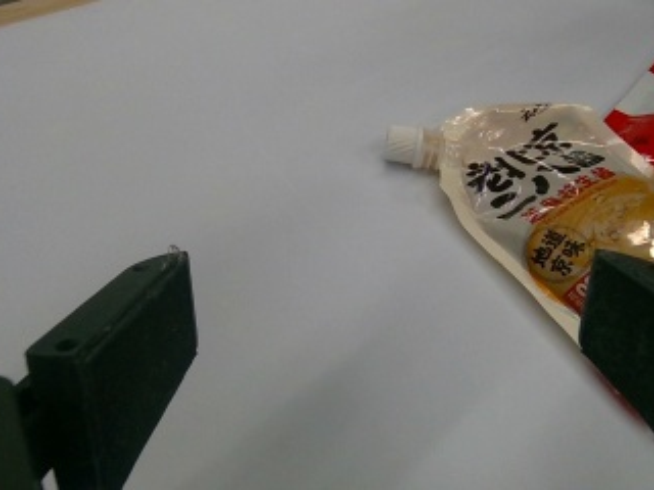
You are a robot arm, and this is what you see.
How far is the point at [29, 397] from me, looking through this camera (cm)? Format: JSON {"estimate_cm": 6.3}
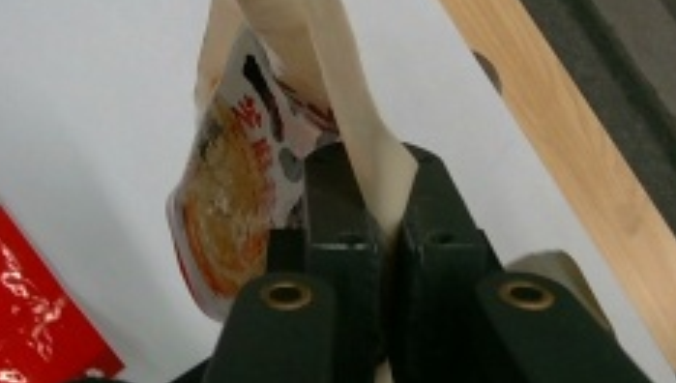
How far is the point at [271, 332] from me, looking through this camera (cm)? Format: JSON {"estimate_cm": 6.5}
